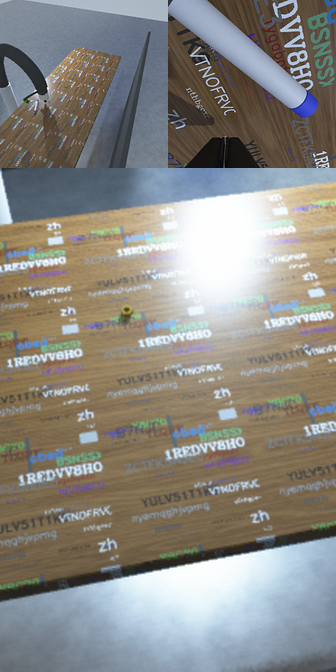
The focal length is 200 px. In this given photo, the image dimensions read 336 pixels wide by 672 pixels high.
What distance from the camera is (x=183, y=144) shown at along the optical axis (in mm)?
154

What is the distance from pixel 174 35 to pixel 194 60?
0.02 m

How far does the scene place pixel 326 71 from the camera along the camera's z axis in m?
0.12

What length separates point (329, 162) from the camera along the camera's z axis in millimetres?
180

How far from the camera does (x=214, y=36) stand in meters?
0.09

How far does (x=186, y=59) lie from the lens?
112 mm

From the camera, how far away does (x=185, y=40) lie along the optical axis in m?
0.10

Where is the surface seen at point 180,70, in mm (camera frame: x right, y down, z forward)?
(-42, -8, 115)

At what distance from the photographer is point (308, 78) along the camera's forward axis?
124 millimetres

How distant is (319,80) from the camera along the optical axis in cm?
12.5

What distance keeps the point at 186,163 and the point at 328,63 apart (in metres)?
0.14

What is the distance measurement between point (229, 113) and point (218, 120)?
0.01m

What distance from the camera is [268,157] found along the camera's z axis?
170 mm

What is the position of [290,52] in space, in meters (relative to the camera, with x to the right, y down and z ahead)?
(0.022, -0.018, 0.113)

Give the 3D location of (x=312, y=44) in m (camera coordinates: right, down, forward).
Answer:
(0.033, -0.022, 0.111)
